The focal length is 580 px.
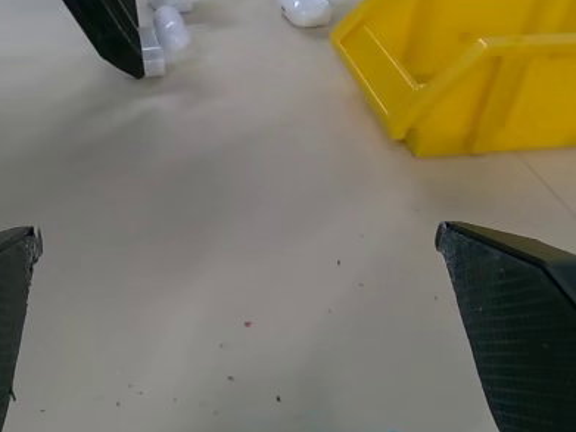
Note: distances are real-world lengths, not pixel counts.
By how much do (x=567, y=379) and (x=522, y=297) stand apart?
0.041 ft

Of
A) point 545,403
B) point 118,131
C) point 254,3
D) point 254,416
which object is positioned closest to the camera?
point 545,403

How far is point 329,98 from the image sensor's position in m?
0.403

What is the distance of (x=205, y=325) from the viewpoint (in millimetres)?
253

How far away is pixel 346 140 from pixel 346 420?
185mm

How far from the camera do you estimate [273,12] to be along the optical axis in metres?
0.506

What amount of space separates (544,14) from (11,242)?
45.5cm

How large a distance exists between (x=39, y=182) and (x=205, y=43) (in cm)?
19.4

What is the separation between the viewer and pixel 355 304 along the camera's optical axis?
27.1 centimetres

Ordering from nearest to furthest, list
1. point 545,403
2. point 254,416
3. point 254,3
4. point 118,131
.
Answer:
point 545,403 < point 254,416 < point 118,131 < point 254,3

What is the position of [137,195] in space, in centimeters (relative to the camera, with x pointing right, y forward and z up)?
(-8.0, 30.9, 1.1)

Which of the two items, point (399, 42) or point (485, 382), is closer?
point (485, 382)

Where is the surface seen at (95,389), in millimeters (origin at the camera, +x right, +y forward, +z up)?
(-76, 226, -69)

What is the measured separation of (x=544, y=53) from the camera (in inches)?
12.77

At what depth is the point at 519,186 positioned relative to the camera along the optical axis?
0.356m

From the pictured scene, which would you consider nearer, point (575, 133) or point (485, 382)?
point (485, 382)

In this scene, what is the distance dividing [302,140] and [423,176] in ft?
0.240

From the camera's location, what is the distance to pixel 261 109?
1.256 feet

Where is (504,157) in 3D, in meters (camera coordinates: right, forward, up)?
(0.130, 0.372, 0.036)

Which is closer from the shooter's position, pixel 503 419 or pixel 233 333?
pixel 503 419

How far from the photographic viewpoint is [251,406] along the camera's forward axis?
22.9 centimetres

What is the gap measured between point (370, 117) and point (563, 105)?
0.360 ft

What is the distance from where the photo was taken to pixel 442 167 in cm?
35.6
